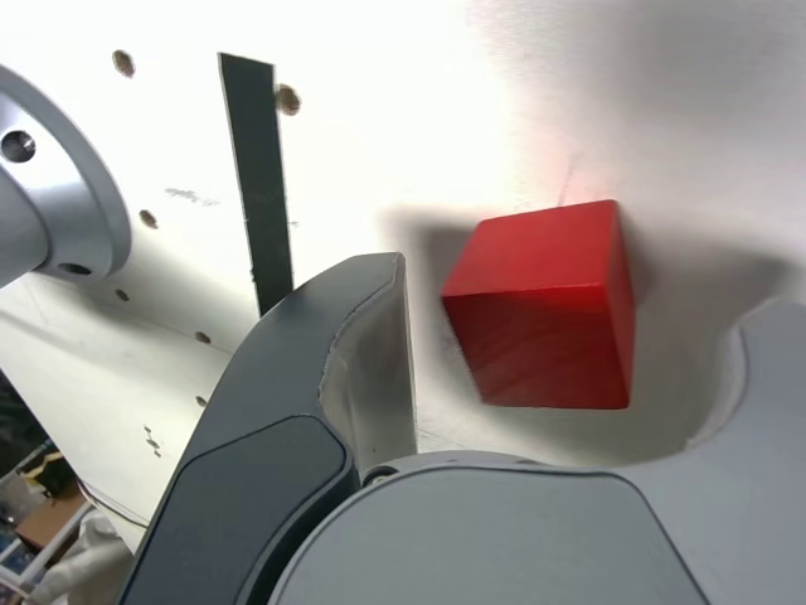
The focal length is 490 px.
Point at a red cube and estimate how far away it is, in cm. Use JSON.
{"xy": [538, 290], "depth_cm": 11.1}
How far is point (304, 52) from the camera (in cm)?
14.0
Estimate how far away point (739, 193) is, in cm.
12.0
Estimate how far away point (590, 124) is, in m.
0.123
